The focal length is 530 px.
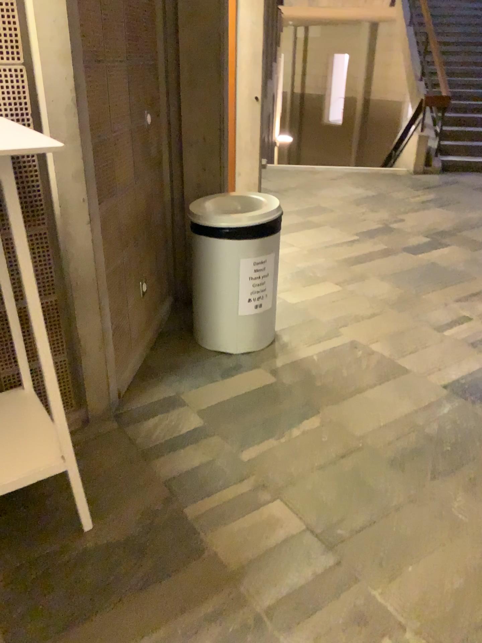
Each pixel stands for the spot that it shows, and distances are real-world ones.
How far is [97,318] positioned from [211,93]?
4.46ft

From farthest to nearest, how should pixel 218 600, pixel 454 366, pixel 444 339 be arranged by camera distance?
pixel 444 339 > pixel 454 366 > pixel 218 600

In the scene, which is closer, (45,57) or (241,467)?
(45,57)

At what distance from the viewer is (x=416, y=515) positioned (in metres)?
1.77

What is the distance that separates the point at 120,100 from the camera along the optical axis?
7.13 feet

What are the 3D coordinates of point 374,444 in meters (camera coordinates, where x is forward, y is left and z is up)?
(2.09, -0.53, -0.51)

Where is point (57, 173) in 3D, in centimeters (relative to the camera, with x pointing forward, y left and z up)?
(180, 62, 48)

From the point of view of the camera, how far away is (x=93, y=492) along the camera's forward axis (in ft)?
6.01

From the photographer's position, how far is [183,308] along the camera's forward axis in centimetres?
319

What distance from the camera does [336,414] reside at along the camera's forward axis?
2271mm

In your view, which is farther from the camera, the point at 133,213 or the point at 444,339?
the point at 444,339

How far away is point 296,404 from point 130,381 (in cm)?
77

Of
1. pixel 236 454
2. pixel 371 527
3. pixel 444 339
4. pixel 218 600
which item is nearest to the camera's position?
pixel 218 600

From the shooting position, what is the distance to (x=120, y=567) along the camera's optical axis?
5.12 feet

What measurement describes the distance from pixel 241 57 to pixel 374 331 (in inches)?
91.5

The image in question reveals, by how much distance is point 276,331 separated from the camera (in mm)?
2943

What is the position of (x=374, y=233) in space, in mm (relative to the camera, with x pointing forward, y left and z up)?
(4621, -1159, 699)

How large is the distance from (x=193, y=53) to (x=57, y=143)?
1601 millimetres

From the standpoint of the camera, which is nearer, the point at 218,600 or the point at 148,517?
the point at 218,600

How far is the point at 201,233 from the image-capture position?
2.48 meters

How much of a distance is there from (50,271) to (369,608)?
146cm

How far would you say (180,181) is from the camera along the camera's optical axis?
2.94 metres

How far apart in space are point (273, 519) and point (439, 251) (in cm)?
309
